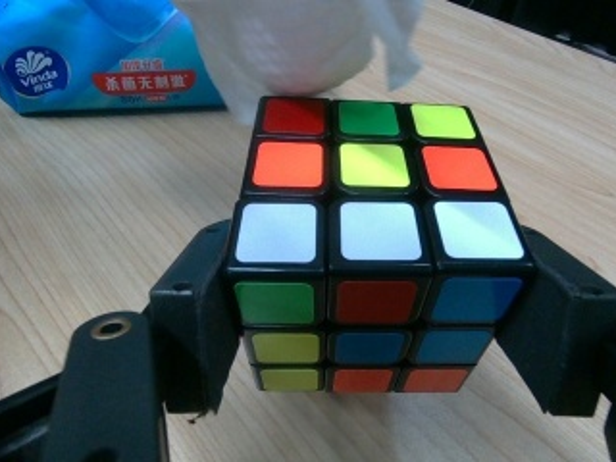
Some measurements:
the puzzle cube near (378, 239) est. width: 5.4 cm
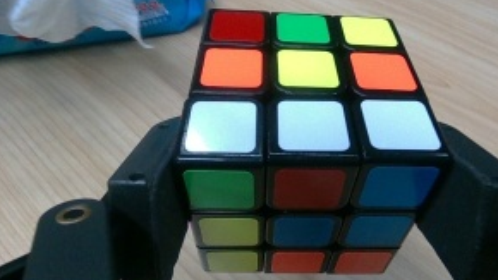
the scrambled puzzle cube near (308, 145) est. width: 5.0 cm
